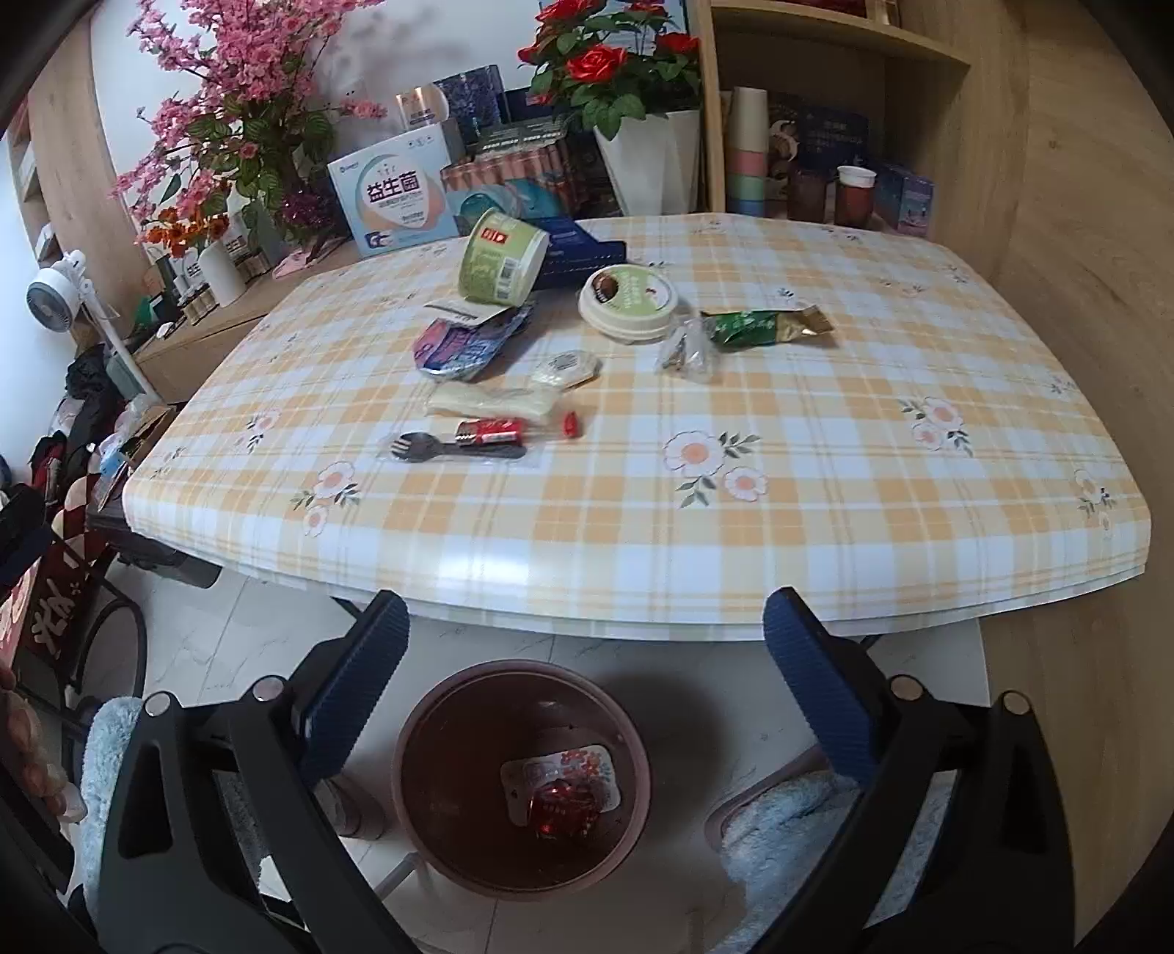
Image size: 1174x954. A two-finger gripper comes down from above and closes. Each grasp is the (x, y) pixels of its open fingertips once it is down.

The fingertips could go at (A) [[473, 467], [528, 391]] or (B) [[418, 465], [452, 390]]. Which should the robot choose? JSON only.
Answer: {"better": "A", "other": "off_balance"}

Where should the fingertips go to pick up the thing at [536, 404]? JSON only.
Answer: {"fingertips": [[431, 450], [499, 382]]}

